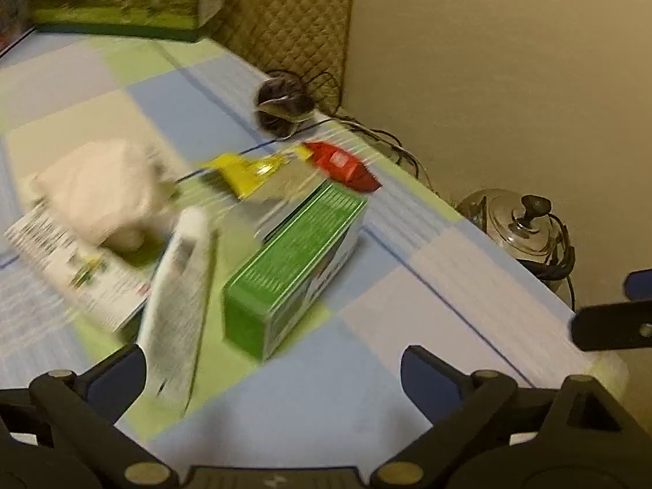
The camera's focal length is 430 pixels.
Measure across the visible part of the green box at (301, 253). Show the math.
True span ≈ 12.6 cm
Opposite edges: (230, 341), (352, 191)
Span in pixels = √((352 - 230)² + (341 - 191)²) = 193 px
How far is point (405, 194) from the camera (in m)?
0.378
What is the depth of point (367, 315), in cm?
29.1
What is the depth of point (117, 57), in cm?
49.5
